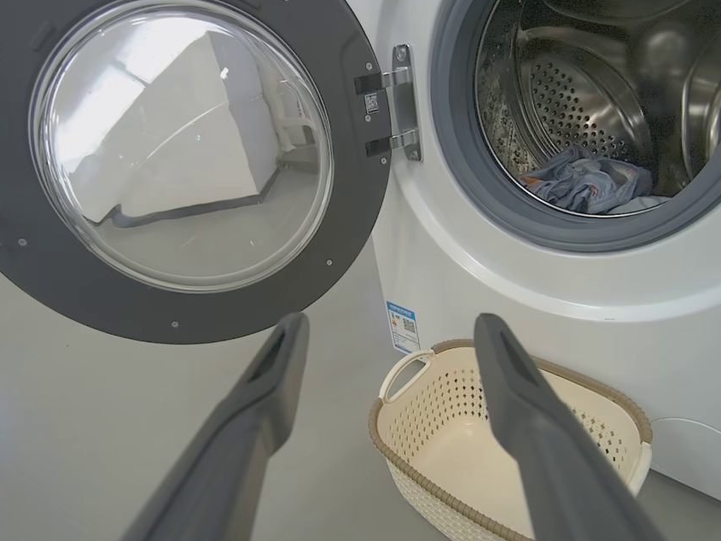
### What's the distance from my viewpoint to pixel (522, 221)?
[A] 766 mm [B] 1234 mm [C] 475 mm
[C]

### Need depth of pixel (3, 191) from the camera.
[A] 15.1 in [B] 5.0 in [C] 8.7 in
[A]

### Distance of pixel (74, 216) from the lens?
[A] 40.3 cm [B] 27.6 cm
[A]

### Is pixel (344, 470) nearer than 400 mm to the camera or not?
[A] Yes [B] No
[B]

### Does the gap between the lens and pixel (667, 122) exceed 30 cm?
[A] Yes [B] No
[A]

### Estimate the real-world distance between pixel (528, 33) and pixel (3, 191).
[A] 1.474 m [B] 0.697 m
[B]

